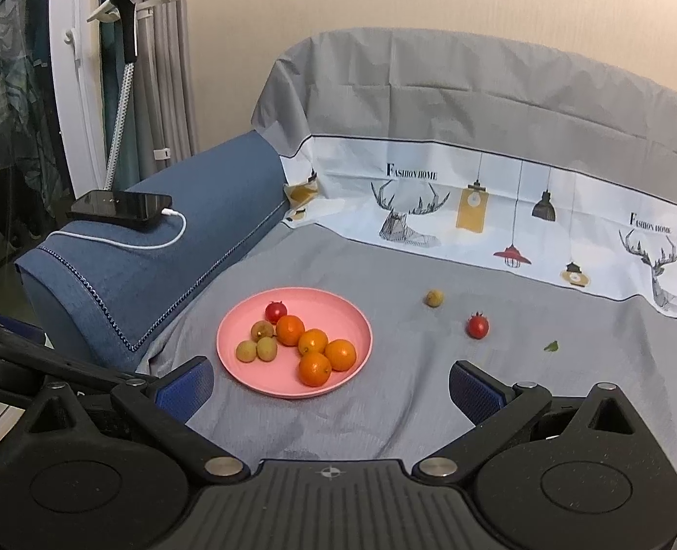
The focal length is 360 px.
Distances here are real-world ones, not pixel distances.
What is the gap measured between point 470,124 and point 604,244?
40.7 cm

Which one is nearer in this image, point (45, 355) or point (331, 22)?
point (45, 355)

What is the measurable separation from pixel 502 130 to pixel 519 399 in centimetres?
76.4

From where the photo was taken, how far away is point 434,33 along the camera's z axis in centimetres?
67.1

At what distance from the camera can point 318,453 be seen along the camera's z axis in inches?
13.47

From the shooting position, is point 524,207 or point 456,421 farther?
point 524,207

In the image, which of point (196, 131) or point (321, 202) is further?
point (196, 131)

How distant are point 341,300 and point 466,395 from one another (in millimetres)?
408

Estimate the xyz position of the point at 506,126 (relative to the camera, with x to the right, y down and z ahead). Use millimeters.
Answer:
(366, -322, 683)

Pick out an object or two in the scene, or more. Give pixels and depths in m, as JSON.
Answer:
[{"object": "pink plate", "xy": [238, 364], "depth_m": 0.435}, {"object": "patterned cloth backrest", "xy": [481, 203], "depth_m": 0.755}, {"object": "small green leaf", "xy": [551, 347], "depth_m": 0.470}, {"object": "black phone", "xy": [120, 207], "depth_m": 0.438}, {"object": "loose longan", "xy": [433, 298], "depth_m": 0.556}, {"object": "loose cherry tomato", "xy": [477, 326], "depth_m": 0.492}]

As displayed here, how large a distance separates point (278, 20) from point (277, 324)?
0.908m

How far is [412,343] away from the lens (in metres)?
0.488

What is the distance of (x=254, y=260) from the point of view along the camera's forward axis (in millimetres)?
611

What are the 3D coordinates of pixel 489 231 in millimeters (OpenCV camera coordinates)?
(326, -95, 735)

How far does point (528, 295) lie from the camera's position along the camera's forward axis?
573mm

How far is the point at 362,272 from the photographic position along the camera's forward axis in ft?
2.067

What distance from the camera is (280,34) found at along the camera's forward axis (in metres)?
0.890

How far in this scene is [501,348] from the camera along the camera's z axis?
47.4 centimetres
